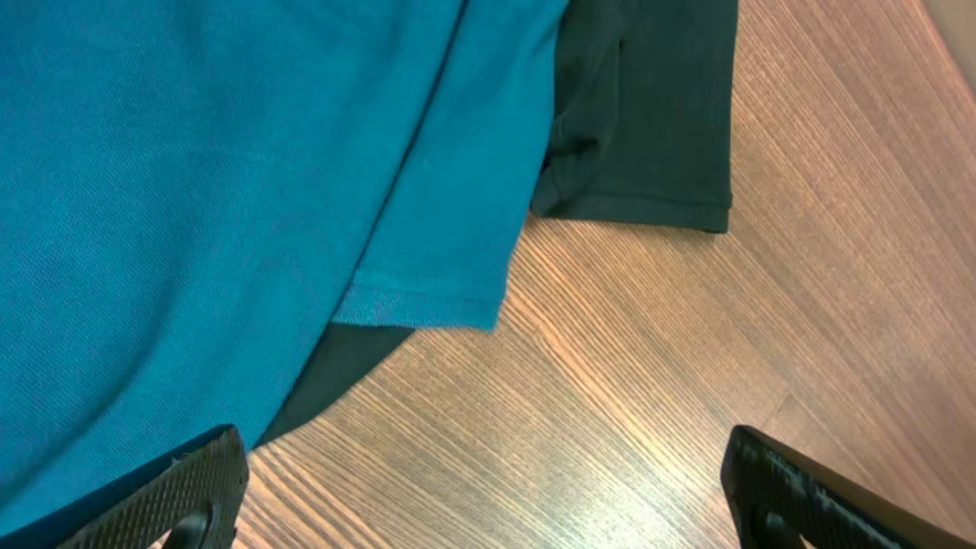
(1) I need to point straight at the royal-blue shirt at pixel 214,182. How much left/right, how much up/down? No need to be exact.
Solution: 10cm to the left; 2cm up.
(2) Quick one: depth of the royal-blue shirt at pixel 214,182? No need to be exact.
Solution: 19cm.
